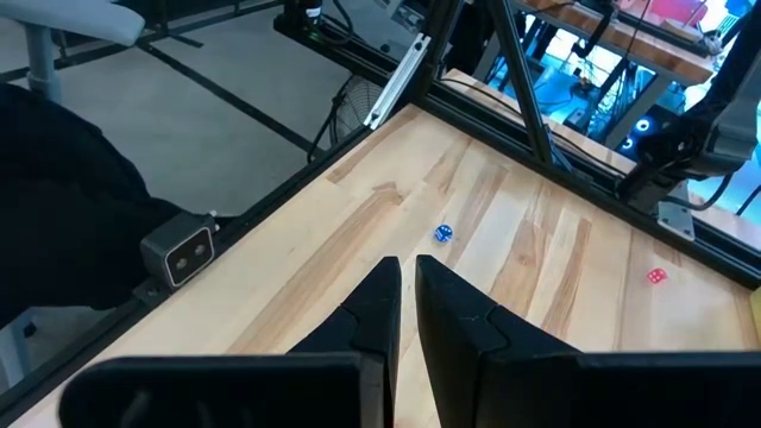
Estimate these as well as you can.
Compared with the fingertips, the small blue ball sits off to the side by 60mm to the right.
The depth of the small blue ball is 434mm.
